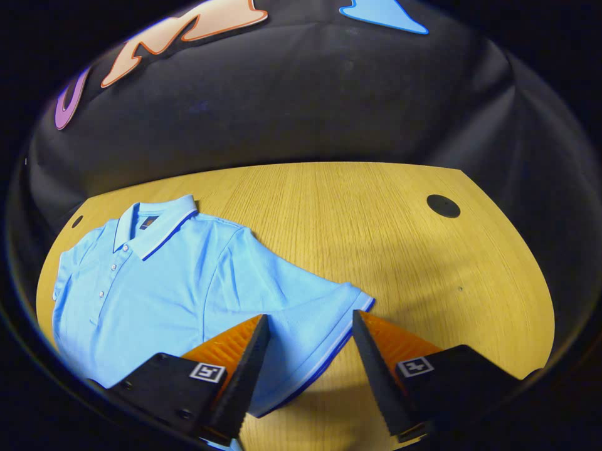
Prompt: Which is nearest the camera out of point (286,304) and point (354,178)? Tell me briefly.
Response: Point (286,304), it seems.

Prompt: How far back from the lens is point (146,163)? Give it in metres. Tell me briefly.
Response: Looks like 0.307m.

Prompt: At what distance from the camera does point (397,185) appear? Give it in metres. Tell me briefly.
Response: Depth: 0.263m.

Prompt: Let me know the depth of point (329,346). Give it in metres. Answer in a sentence.
Response: I'd estimate 0.115m.

Prompt: If I'm looking through this camera, how far away is point (298,109)? Give it in metres. Answer in a sentence.
Response: The depth is 0.267m.

Prompt: How far away from the viewer does point (464,255) sit? Give it in metres. Tell me briefly.
Response: Depth: 0.160m.

Prompt: Based on this photo, what's the distance between point (329,346) and point (397,185)? Give it in metres. Tell me briefly.
Response: Just about 0.251m.

